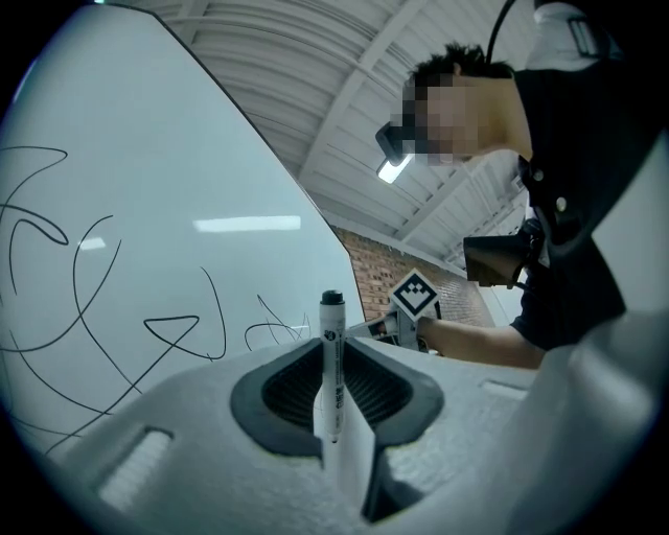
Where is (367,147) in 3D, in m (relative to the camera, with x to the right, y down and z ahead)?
(0.356, -1.315, 1.487)

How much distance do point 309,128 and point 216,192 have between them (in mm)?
1684

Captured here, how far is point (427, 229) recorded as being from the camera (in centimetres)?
260.3

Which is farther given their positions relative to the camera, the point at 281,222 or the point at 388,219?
the point at 388,219

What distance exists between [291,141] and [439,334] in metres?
1.905

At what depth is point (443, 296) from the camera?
2.477 metres

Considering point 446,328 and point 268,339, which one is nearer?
point 268,339

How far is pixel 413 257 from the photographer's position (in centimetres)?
266.4

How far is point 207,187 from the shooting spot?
6.10 inches

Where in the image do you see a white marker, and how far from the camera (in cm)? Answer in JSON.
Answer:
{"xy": [331, 367], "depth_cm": 9.6}

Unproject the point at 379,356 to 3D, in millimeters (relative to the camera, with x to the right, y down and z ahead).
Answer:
(25, 50, 79)

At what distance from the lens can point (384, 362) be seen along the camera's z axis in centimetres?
7.3

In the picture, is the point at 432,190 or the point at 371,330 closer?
the point at 371,330

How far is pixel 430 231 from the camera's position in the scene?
2.652 meters

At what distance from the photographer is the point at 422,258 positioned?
9.325 ft

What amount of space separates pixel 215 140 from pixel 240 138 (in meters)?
0.100

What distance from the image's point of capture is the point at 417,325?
24.9 cm

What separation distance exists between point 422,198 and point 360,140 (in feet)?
4.416
